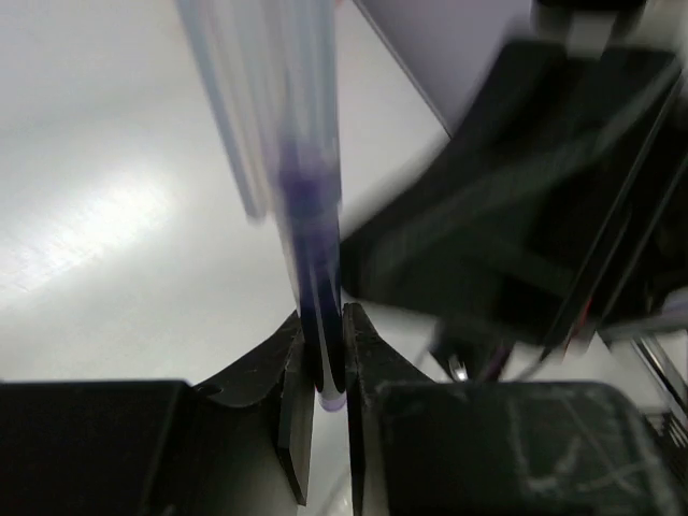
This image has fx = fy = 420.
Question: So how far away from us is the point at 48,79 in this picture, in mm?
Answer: approx. 333 millimetres

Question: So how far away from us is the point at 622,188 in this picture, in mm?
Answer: approx. 126 millimetres

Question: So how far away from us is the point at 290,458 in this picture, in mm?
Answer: approx. 85 millimetres

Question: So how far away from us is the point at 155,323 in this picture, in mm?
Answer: approx. 320 millimetres

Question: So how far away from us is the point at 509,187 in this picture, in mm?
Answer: approx. 112 millimetres

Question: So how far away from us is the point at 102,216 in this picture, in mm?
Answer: approx. 323 millimetres

